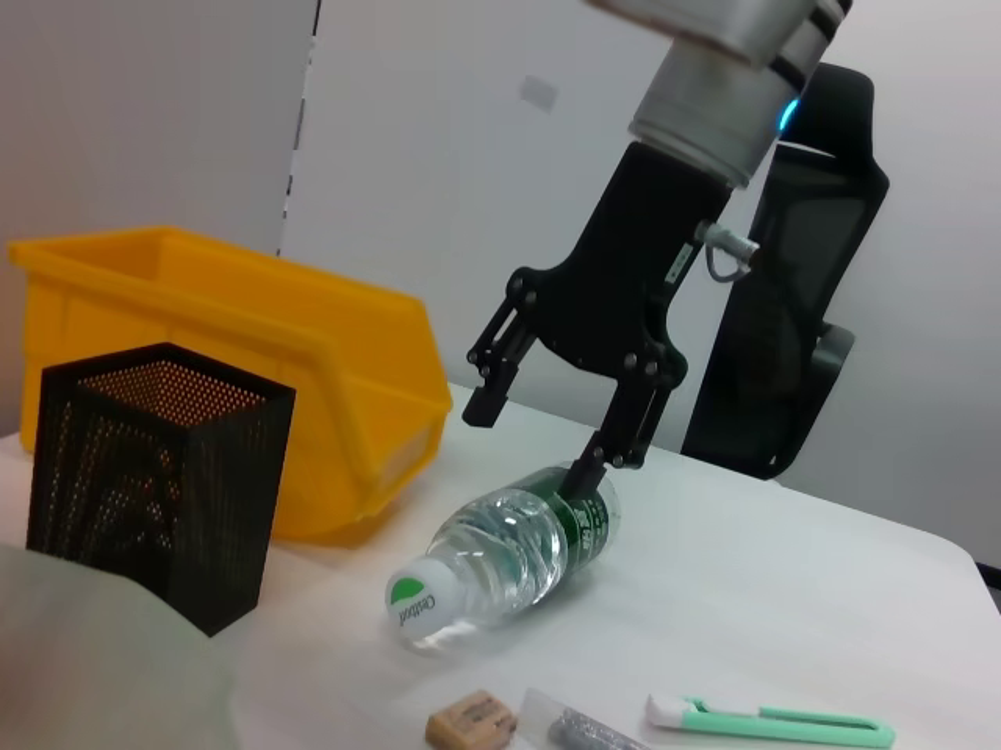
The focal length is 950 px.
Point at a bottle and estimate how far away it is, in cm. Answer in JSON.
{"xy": [520, 539], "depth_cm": 45.9}
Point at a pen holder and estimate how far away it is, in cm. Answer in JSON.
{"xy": [161, 444], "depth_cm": 35.3}
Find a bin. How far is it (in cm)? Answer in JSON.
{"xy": [383, 394], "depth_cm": 59.5}
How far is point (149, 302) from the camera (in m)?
0.479
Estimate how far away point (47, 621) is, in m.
0.331
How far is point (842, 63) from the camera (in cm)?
237.5
